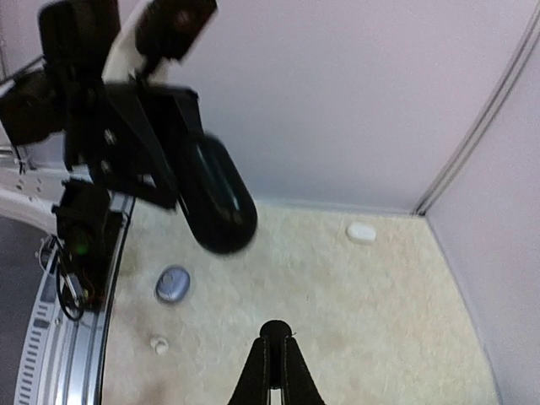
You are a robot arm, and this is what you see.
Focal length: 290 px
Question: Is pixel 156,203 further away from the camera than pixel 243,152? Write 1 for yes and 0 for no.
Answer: 0

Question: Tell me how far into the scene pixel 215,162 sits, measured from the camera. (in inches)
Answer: about 5.2 inches

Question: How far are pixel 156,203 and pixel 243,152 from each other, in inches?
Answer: about 16.9 inches

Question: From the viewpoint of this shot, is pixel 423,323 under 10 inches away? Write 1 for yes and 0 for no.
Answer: 0

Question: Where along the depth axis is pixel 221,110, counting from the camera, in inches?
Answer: about 19.4 inches

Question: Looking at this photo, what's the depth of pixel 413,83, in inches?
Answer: about 18.9 inches

